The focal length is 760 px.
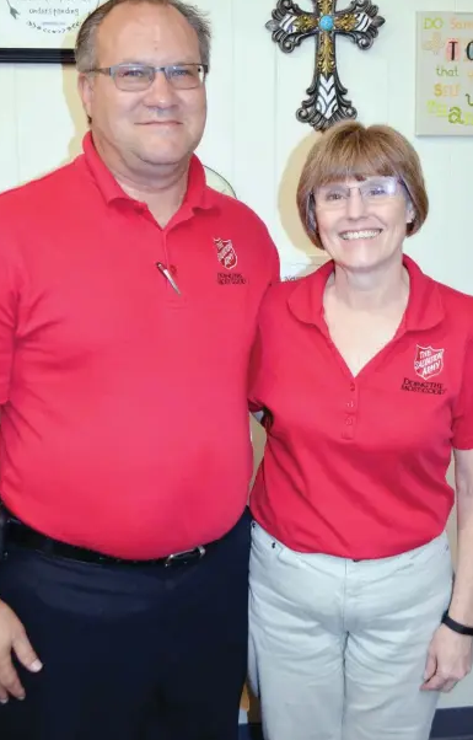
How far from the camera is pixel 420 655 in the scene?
127cm

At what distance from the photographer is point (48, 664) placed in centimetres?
121

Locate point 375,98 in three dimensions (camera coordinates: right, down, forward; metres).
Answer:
(0.34, -0.67, 1.83)

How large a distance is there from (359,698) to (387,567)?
239mm

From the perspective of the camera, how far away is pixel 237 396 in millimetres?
1262

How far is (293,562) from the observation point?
4.12 ft

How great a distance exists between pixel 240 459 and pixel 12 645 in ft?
1.49

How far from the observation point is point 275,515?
129 cm

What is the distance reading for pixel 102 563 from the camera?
1.19 m

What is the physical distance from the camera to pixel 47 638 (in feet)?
3.94

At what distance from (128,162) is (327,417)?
51 centimetres

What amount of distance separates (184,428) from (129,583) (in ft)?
0.84

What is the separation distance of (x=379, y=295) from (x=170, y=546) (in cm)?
53

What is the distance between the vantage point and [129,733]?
1272 mm

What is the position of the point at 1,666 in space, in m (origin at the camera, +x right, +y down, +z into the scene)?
(-0.36, 0.45, 1.18)

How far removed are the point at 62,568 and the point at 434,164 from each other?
4.35 ft

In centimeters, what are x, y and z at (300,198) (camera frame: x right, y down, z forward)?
(11, -30, 129)

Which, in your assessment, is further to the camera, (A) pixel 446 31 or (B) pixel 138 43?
(A) pixel 446 31

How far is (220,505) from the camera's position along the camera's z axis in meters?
1.25

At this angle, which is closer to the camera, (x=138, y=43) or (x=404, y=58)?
(x=138, y=43)
